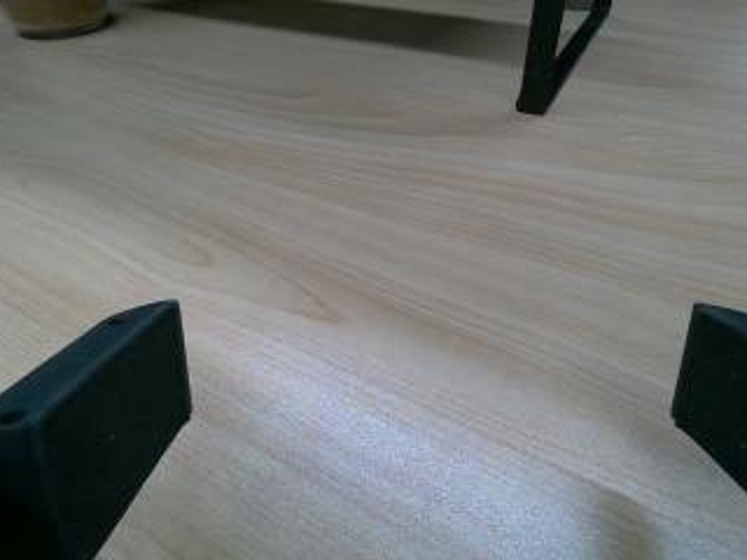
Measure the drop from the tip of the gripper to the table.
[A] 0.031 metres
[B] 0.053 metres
B
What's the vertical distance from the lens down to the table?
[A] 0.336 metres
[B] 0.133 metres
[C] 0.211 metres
B
